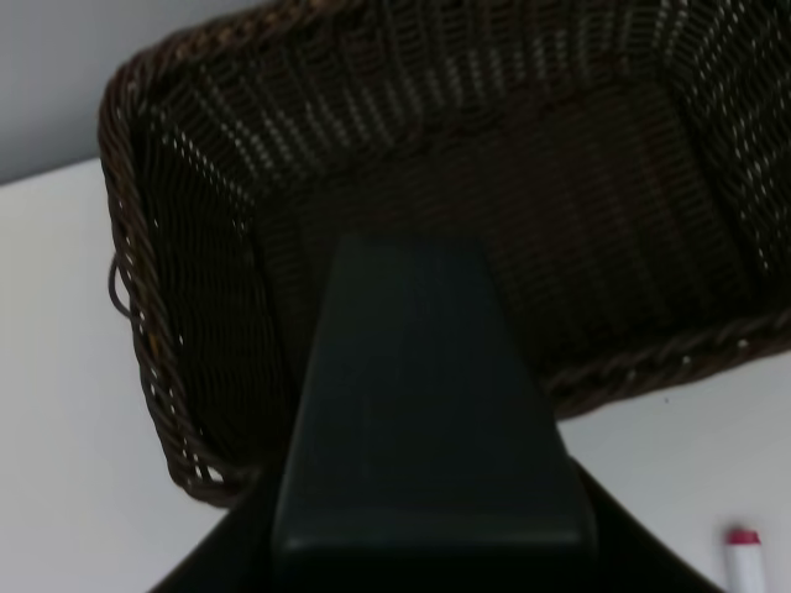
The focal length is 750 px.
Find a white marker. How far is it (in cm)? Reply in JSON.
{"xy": [743, 552], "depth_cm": 35.7}
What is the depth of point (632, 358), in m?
0.29
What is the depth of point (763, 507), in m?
0.36
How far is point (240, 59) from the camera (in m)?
0.36
